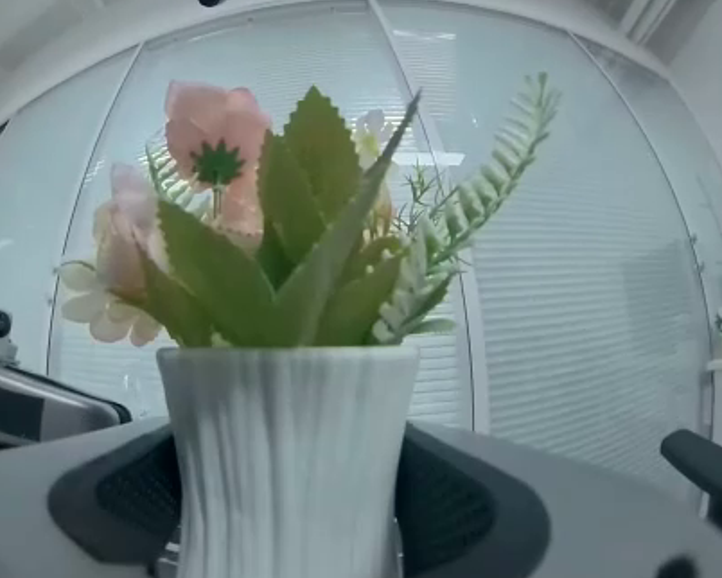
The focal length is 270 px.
The ribbed white vase seen at 284,494 is at a depth of 53 mm.
From the lens, the point at 42,200 is about 525 mm away.
Measured from the camera, the point at 536,282 is 625 mm away.
From the viewpoint of this photo, the point at 455,176 is 663 mm away.
Of the point at 457,324 and the point at 413,78, the one sitting further away is the point at 413,78.
The z-distance from the camera to the point at 320,79 is 730 mm.
